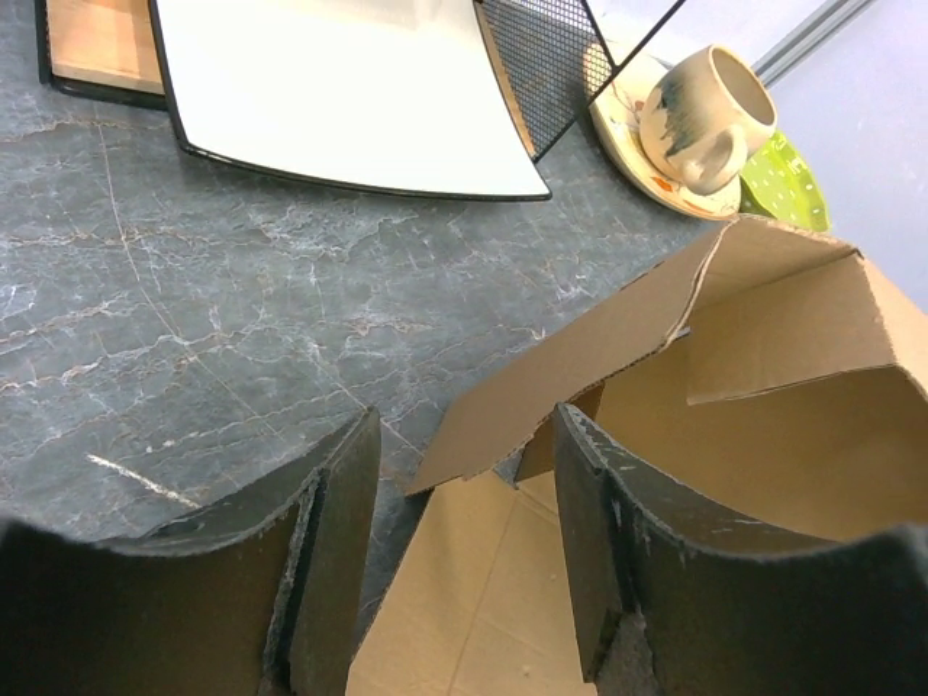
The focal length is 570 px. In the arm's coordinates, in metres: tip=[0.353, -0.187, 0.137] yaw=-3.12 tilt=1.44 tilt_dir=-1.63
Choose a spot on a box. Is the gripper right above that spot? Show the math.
Box: at (759, 366)
Going straight down, the gripper lands at: (321, 524)
Error right in the picture ≈ 0.105 m
Error up in the picture ≈ 0.035 m
Picture right, in the arm's axes = (cos(yaw), sin(yaw)) = (cos(-3.12), sin(-3.12)) = (-1.000, -0.022)
Picture up, in the arm's axes = (-sin(yaw), cos(yaw)) = (0.022, -1.000)
Move = error right × picture right + error up × picture up = 0.105 × (-1.000, -0.022) + 0.035 × (0.022, -1.000) = (-0.104, -0.037) m
New position = tip + move = (0.353, -0.187) + (-0.104, -0.037) = (0.249, -0.224) m
Distance to move = √((-0.104)² + (-0.037)²) = 0.110 m
Lined up (within 0.02 m)? 0.110 ≥ 0.02, so no
